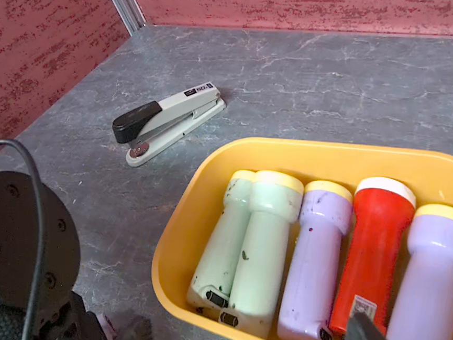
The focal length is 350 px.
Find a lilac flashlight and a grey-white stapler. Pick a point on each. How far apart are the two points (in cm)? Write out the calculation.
Lilac flashlight: pixel (324, 218), depth: about 29.0 cm
Grey-white stapler: pixel (153, 124), depth: about 46.0 cm
Gap across the image: about 19.9 cm
Depth gap = 46.0 - 29.0 = 17.0 cm
Distance = sqrt(gap across the image^2 + depth gap^2) = sqrt(19.9^2 + 17.0^2) = 26.2 cm
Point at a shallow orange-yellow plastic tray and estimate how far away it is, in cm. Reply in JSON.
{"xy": [443, 179], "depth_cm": 27.5}
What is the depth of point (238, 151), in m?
0.349
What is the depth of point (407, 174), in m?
0.290
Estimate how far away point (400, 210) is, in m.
0.278
